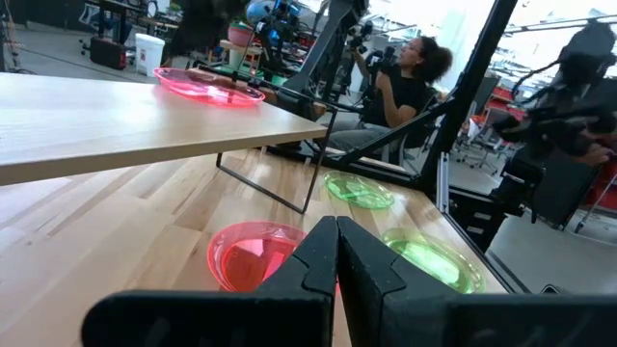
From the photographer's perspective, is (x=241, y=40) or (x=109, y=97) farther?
(x=241, y=40)

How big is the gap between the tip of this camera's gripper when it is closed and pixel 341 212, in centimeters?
46.2

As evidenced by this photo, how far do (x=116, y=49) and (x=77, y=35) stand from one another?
3.313 ft

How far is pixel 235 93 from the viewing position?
1.519 feet

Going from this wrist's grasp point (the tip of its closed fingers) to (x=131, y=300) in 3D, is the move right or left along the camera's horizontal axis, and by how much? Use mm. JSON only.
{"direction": "left", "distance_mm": 30}

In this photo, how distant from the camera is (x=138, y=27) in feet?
17.163

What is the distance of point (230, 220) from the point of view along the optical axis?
443 mm

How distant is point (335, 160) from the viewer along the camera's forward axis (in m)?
0.772

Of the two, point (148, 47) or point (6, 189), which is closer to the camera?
point (6, 189)

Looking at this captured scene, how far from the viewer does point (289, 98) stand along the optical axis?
0.702m

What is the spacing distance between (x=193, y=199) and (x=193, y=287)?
0.183 m

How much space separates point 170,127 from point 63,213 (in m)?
0.197

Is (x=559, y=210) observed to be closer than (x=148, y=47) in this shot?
Yes

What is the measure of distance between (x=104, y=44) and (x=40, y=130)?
5.898 meters

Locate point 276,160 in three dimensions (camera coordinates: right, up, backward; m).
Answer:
(-0.079, 0.035, -0.716)

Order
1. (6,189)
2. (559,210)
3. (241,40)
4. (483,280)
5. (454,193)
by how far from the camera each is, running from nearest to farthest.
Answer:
(6,189) < (483,280) < (454,193) < (241,40) < (559,210)

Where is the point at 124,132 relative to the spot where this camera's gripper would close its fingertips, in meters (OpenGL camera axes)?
(-0.151, 0.052, -0.125)

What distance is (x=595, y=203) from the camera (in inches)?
147.81

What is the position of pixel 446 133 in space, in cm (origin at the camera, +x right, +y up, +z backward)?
(32.9, 10.2, -75.1)

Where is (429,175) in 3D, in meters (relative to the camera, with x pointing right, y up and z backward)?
(0.300, 0.000, -0.788)

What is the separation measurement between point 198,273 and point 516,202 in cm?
84.1

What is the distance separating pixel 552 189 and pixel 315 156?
12.965 feet

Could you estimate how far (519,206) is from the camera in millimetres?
838

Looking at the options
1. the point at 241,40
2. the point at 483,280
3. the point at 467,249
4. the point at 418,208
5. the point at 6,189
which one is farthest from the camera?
the point at 241,40

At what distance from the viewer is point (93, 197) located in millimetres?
399

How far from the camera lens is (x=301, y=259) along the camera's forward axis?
72 millimetres

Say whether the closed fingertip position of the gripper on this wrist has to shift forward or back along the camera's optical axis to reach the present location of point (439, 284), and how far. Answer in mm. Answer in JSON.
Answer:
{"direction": "back", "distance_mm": 47}
